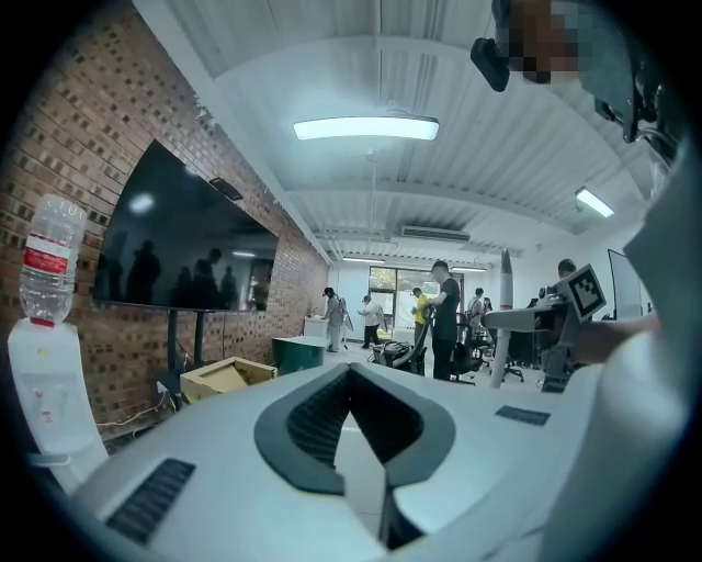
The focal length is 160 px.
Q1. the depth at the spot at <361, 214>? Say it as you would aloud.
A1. Three hundred twenty-nine centimetres

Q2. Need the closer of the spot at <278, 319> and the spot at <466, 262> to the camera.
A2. The spot at <278, 319>

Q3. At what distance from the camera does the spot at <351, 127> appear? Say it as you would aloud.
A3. One hundred eleven centimetres

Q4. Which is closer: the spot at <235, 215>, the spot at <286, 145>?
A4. The spot at <235, 215>

